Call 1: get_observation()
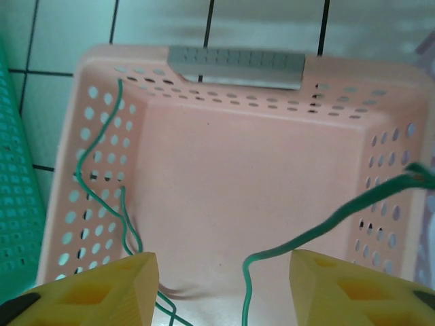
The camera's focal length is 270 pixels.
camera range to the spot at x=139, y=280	76 mm
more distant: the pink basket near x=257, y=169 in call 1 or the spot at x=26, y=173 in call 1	the spot at x=26, y=173 in call 1
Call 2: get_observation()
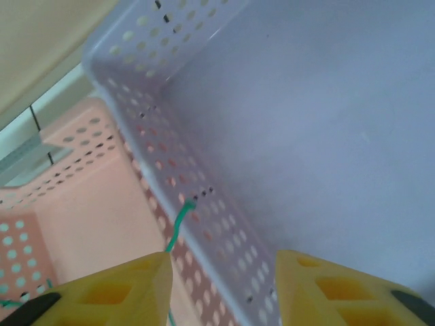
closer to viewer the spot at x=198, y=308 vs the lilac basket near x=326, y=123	the spot at x=198, y=308
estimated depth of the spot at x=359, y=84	204 mm
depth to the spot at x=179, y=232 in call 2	163 mm
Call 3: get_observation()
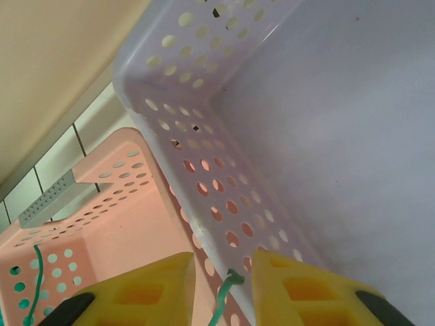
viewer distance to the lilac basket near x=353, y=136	162 mm
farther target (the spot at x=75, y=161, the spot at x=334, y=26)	the spot at x=75, y=161
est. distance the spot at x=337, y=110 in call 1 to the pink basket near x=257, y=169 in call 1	75 mm
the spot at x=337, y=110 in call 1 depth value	183 mm
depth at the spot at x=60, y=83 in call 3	296 mm
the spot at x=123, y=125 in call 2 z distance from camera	178 mm
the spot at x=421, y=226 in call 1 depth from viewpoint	127 mm
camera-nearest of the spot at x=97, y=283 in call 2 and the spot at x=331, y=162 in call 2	the spot at x=97, y=283 in call 2
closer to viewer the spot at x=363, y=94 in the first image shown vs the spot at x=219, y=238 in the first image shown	the spot at x=363, y=94 in the first image shown
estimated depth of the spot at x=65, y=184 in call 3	174 mm
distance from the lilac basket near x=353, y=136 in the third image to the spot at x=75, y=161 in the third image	284 mm
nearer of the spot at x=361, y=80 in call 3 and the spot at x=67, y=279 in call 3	the spot at x=361, y=80 in call 3
